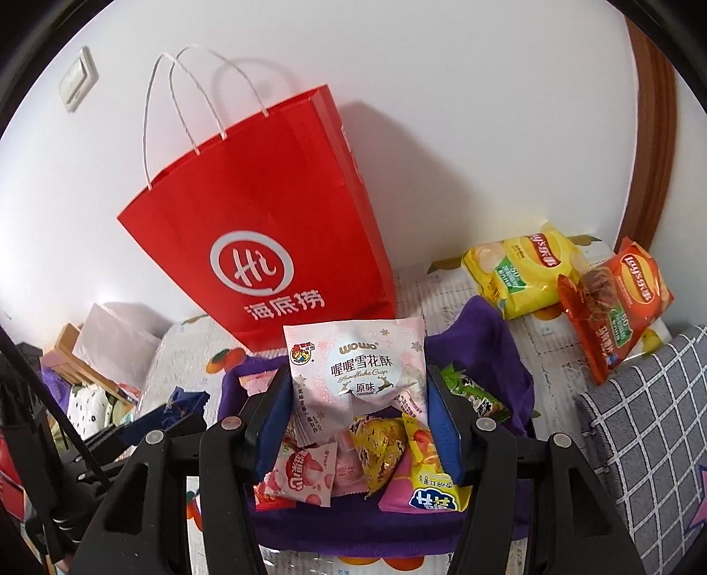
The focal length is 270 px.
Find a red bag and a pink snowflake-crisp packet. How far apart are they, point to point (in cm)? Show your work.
Red bag: pixel (261, 222), depth ≈ 20.9 cm
Pink snowflake-crisp packet: pixel (354, 368), depth ≈ 10.3 cm
Difference across the image ≈ 12.0 cm
Depth difference = 20.9 − 10.3 = 10.6 cm
Distance = √(difference across the image² + depth difference²) = √(12.0² + 10.6²) = 16.0 cm
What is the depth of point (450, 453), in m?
0.070
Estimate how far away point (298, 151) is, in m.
0.168
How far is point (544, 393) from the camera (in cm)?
22.1
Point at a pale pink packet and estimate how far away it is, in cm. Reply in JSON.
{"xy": [303, 474], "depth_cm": 21.4}
